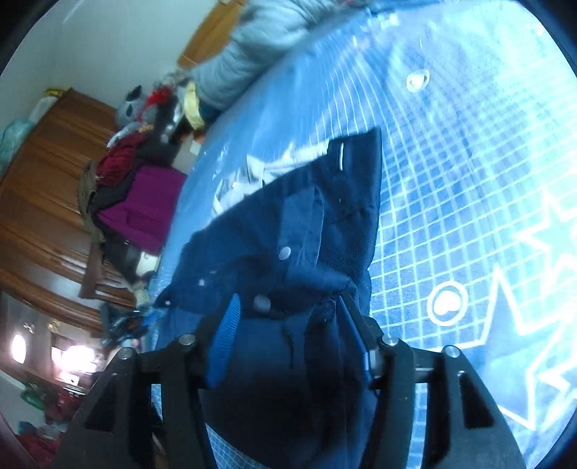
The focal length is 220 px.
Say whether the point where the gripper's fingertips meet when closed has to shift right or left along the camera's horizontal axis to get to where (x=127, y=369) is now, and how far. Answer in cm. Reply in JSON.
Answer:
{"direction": "left", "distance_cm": 5.8}

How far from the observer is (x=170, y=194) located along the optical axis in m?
1.191

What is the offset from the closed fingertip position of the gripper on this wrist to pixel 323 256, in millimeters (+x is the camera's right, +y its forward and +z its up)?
(31, 63, 22)

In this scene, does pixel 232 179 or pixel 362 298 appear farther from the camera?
pixel 232 179

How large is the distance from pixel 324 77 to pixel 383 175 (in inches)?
12.73

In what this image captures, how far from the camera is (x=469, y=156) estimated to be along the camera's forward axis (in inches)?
5.08

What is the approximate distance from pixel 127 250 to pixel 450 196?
1.409m

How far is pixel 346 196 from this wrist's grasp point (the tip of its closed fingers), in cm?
12.2

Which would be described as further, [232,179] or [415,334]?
[232,179]

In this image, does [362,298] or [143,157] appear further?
[143,157]

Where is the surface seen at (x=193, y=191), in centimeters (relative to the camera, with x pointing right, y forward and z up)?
(-34.0, 74.9, 17.7)

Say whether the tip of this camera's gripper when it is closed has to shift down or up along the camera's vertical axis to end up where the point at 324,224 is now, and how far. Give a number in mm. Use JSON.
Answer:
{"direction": "up", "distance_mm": 52}

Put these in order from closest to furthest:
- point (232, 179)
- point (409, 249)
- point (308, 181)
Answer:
point (409, 249) → point (308, 181) → point (232, 179)

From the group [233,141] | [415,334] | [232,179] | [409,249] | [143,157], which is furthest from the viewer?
[143,157]

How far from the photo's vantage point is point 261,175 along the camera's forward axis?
0.360 m

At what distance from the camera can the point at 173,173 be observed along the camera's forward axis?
1.224 meters

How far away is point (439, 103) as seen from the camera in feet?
0.525

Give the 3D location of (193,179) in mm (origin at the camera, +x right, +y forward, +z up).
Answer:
(-392, 853, 256)

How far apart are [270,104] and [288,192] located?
392mm

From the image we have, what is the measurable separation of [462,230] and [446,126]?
10.8 cm

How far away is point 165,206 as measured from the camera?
1160mm

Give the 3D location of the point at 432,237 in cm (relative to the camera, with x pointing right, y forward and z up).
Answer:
(11.1, 14.2, 0.2)

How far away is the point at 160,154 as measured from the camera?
3.670ft

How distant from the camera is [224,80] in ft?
2.703

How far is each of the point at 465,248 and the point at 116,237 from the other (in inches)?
55.78

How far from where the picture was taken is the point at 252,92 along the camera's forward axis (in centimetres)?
75.7

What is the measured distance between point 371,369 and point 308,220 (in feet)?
0.543
